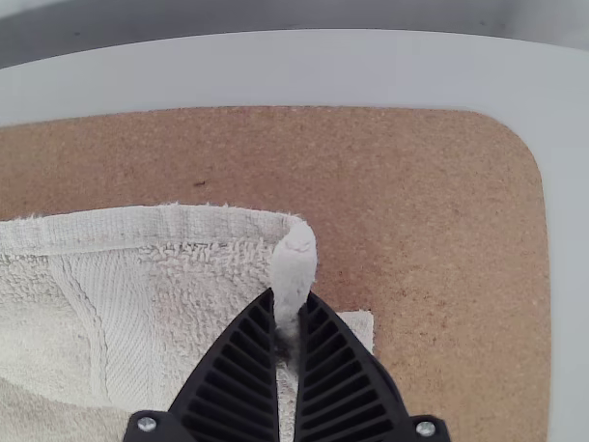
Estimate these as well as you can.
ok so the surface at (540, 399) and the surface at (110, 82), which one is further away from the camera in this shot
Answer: The surface at (110, 82).
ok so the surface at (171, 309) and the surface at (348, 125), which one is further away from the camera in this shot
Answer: The surface at (348, 125).
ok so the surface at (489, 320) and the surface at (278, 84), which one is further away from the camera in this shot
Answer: The surface at (278, 84).
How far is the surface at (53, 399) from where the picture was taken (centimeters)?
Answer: 22.2 centimetres.
